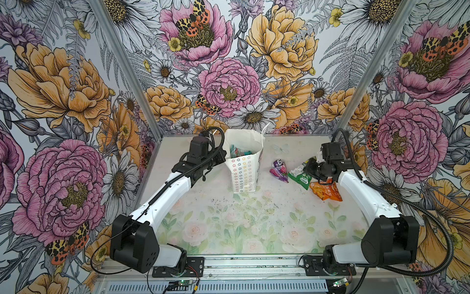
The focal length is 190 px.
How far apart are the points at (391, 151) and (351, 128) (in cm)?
32.1
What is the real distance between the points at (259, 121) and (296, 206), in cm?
56.2
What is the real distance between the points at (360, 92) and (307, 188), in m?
0.626
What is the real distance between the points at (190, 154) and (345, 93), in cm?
93.6
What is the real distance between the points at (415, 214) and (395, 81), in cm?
55.5
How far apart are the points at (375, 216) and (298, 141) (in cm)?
79.8
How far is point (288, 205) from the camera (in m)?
0.932
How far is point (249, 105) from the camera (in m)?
1.102
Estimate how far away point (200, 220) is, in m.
0.886
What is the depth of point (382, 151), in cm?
88.3
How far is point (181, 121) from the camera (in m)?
1.191
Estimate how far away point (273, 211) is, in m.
0.909
